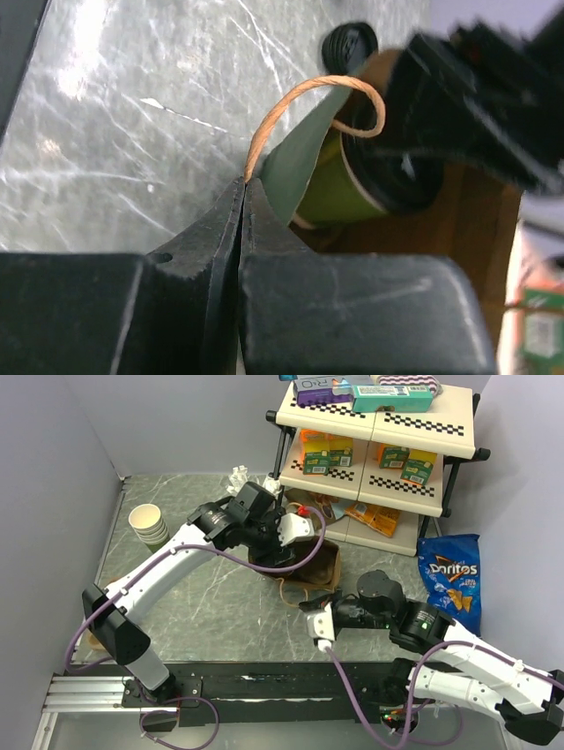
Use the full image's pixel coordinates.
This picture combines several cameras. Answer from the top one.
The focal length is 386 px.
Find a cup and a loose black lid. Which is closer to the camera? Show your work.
Cup: at (334, 182), depth ≈ 27.8 cm
Loose black lid: at (348, 45), depth ≈ 59.2 cm
Comparison: 27.8 < 59.2
Answer: cup
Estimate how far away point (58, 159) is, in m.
0.333
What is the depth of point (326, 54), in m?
0.587
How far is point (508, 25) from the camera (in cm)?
73.6
